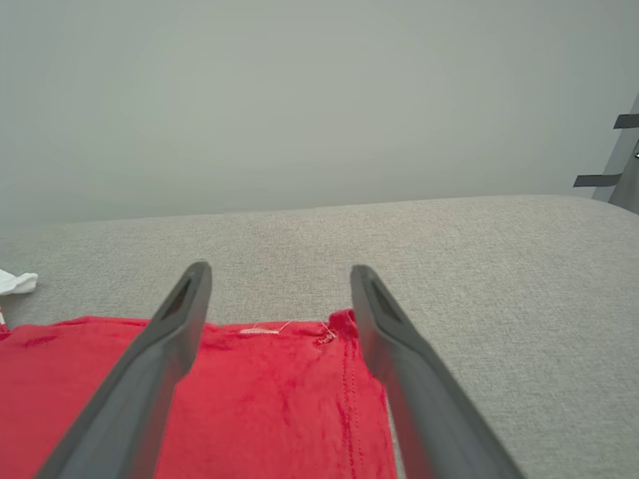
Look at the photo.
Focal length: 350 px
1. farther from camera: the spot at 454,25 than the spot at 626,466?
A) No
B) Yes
B
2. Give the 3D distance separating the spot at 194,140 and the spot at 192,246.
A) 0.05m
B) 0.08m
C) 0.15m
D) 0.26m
D
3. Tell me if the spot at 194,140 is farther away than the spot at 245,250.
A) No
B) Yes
B
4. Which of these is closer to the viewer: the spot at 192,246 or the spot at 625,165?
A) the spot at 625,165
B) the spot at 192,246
B
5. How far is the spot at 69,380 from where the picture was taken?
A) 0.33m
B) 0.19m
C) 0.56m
B
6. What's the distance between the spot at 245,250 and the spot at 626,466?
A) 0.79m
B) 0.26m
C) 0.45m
B
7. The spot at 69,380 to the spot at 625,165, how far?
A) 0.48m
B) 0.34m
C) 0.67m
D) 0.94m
C
